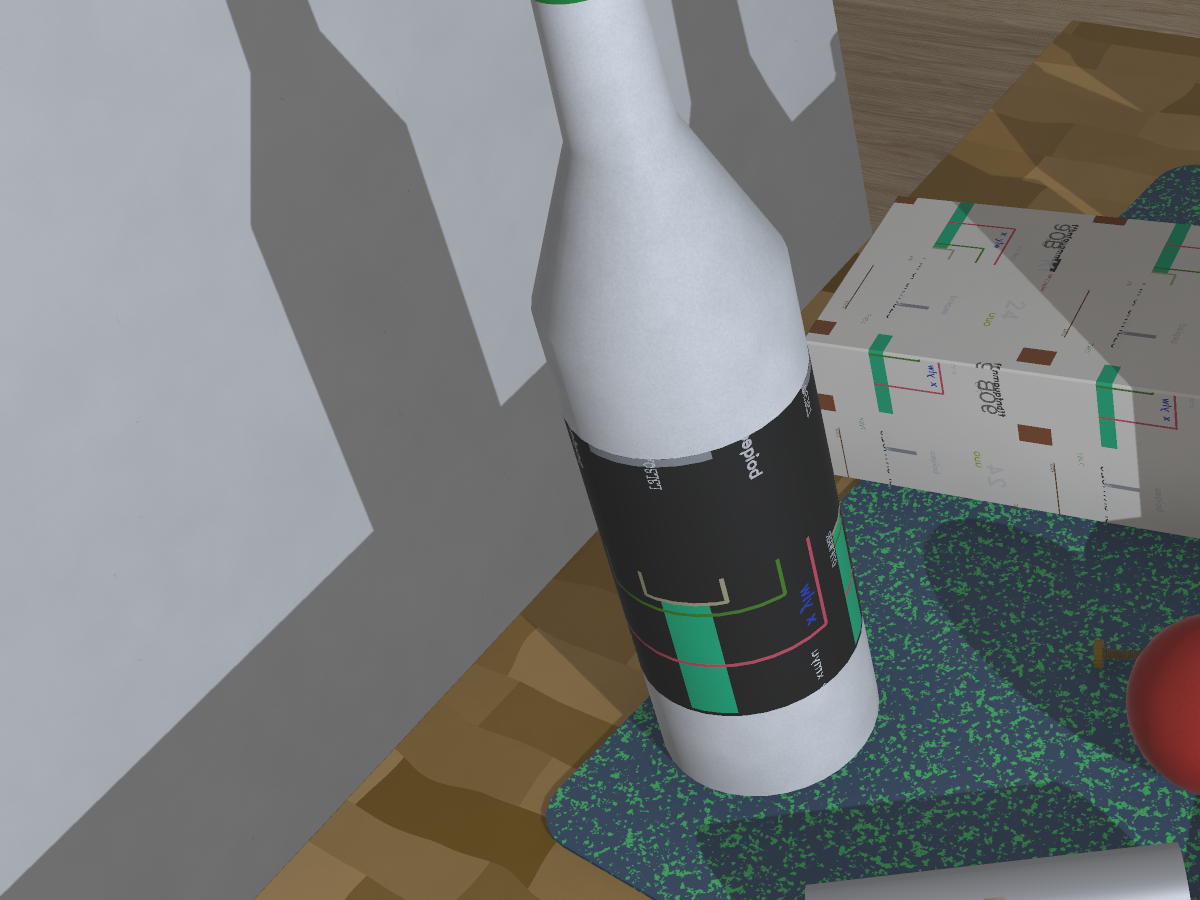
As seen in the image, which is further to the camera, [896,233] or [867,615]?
[896,233]

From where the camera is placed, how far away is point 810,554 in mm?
618

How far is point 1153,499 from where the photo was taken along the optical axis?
71.4 cm

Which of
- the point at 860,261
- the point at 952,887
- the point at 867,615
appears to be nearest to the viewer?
the point at 952,887

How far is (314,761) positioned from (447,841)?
0.25m

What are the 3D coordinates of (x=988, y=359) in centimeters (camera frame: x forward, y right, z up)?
(71.3, 13.7, 3.2)

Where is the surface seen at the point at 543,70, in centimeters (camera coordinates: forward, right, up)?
(93.4, -2.6, 17.5)

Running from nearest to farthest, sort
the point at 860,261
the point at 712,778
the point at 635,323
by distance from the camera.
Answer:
the point at 635,323 < the point at 712,778 < the point at 860,261

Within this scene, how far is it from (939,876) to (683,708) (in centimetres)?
10.2

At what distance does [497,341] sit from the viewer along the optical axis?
0.96 meters

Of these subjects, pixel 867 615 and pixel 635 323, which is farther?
pixel 867 615

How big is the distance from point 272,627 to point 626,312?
1.257 ft

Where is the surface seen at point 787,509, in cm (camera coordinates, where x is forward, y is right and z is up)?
(60.3, 5.6, -1.8)

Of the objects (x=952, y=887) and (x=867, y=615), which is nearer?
(x=952, y=887)

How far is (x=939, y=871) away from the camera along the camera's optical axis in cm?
60.4

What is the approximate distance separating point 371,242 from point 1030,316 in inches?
11.65

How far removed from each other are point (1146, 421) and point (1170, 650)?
4.24 inches

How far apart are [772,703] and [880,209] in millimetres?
1909

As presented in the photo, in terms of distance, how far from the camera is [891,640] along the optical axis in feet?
2.34

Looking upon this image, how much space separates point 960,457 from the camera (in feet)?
2.45

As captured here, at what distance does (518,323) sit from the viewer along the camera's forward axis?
0.97 metres

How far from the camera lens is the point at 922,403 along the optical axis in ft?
2.42

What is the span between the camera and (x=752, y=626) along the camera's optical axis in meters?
0.62
